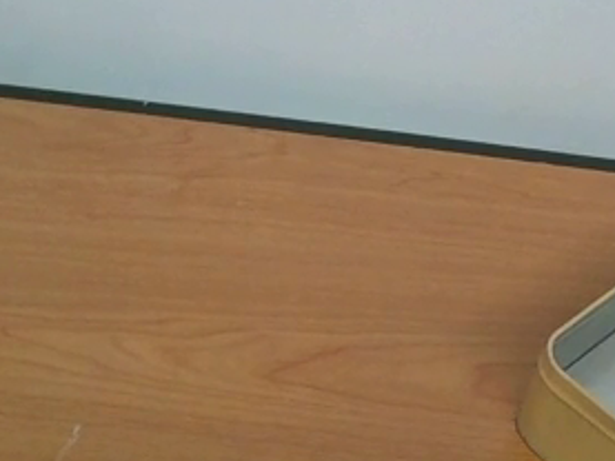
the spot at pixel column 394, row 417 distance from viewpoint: 0.42 m
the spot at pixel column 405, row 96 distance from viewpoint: 0.61 m
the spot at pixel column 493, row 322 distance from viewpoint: 0.48 m
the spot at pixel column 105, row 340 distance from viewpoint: 0.45 m
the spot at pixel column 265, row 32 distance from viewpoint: 0.59 m
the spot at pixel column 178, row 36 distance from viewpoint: 0.60 m
